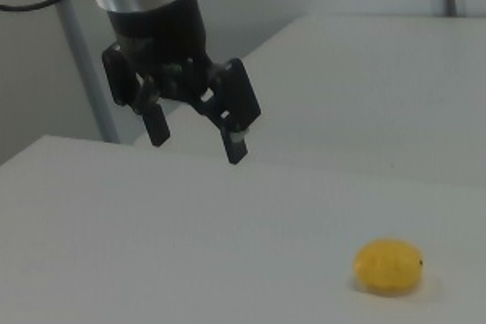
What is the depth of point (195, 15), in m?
0.836
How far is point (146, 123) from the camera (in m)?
0.933
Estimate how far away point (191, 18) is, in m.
0.832
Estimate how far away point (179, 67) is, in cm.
85.7
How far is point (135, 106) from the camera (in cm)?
92.2
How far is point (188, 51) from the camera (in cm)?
83.7
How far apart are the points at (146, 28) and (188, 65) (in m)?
0.053
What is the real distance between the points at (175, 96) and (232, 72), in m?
0.071
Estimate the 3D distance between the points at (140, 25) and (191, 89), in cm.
7.9
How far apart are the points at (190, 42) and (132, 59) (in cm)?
5.2
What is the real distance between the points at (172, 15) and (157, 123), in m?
0.156
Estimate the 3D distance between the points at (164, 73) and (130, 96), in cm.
7.2
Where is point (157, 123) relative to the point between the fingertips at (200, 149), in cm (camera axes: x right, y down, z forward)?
-4.1, -2.5, 0.6
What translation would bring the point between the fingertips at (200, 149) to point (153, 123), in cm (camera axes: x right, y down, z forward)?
-4.5, -2.5, 0.0
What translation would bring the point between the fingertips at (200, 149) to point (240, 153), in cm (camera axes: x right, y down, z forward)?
4.3, 0.6, -3.8
